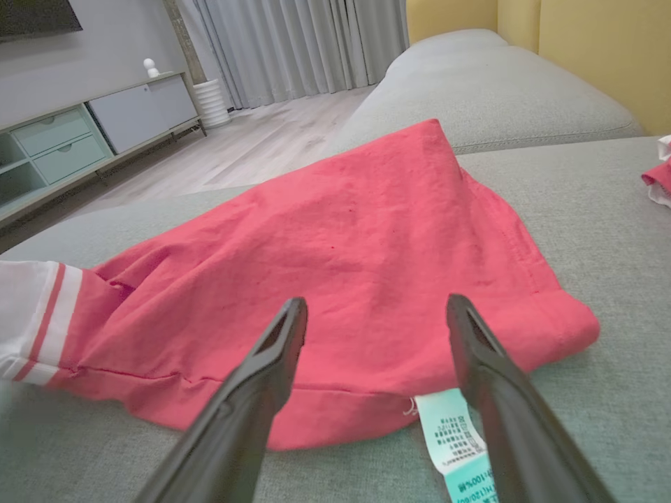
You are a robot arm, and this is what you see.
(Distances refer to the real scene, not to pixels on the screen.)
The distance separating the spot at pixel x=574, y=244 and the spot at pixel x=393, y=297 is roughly 0.124 metres.
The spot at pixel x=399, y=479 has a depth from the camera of 0.128 metres.
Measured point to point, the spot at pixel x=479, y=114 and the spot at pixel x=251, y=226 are 0.508 metres apart.
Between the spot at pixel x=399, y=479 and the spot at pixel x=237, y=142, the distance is 2.687 metres.
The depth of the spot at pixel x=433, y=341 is 0.161 metres.
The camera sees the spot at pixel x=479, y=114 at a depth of 0.576 metres.
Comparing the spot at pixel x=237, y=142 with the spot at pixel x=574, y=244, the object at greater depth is the spot at pixel x=237, y=142.
